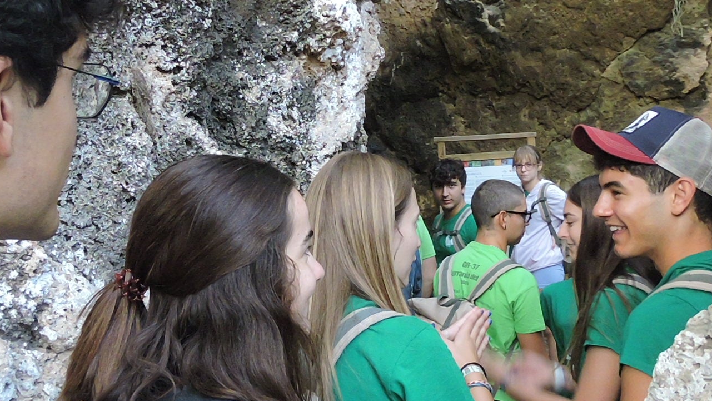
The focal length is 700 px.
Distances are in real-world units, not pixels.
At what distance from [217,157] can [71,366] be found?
0.51 m

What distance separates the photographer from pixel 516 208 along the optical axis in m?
3.84

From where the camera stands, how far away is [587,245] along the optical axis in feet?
8.28

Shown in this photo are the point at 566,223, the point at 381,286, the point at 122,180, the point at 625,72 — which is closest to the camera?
the point at 381,286

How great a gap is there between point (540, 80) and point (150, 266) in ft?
21.4

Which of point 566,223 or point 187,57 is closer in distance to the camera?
point 187,57

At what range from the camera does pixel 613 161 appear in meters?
2.05

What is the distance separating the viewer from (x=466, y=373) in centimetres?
192

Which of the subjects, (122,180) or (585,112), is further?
(585,112)

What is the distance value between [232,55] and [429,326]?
1728mm

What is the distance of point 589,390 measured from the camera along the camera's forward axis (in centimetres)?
211

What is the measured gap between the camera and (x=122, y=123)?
105 inches

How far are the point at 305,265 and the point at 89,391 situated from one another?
0.48 metres

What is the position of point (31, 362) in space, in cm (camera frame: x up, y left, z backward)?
(-53, 106, -226)

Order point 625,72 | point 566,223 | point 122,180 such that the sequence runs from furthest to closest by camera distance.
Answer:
point 625,72, point 566,223, point 122,180

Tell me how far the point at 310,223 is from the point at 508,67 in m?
5.89

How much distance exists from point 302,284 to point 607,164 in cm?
110

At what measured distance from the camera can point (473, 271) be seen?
328cm

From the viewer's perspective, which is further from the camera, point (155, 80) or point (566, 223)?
point (566, 223)

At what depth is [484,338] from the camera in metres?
2.06

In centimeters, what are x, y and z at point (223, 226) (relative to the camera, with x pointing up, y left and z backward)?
(-5, 26, -136)

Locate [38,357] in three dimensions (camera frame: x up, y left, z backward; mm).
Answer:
(-518, 1050, -2290)

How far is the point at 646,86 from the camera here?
22.9 feet
